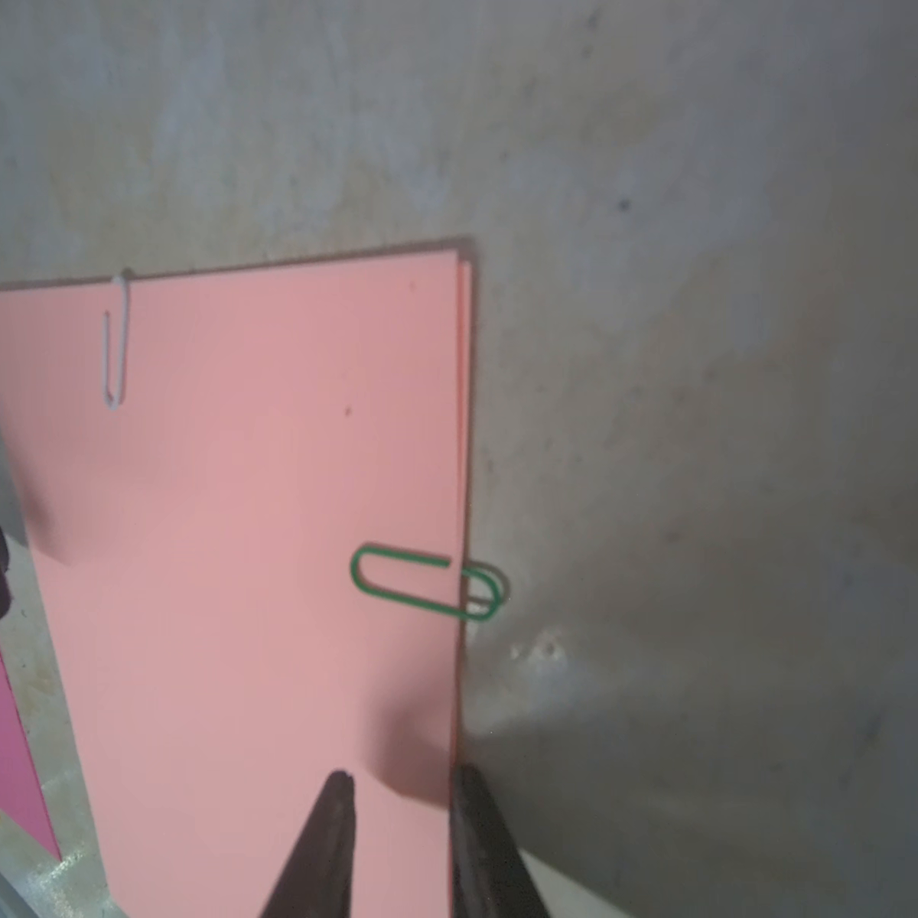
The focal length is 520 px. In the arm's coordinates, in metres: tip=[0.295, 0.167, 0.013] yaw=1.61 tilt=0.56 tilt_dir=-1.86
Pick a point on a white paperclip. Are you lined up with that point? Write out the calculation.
White paperclip: at (117, 343)
Spot straight below the gripper: (409, 782)
Offset right in the image ≈ -0.068 m
Offset up in the image ≈ 0.072 m
Image right, in the arm's axes = (cos(yaw), sin(yaw)) = (cos(1.61), sin(1.61)) = (-0.039, 0.999)
Image up, in the arm's axes = (-sin(yaw), cos(yaw)) = (-0.999, -0.039)
Move = offset right * image right + offset up * image up = -0.068 * (-0.039, 0.999) + 0.072 * (-0.999, -0.039) = (-0.069, -0.071) m
New position = tip + move = (0.295, 0.167) + (-0.069, -0.071) = (0.226, 0.096) m
Distance to move = sqrt((-0.069)^2 + (-0.071)^2) = 0.099 m
Lined up (within 0.02 m)? 0.099 >= 0.02, so no
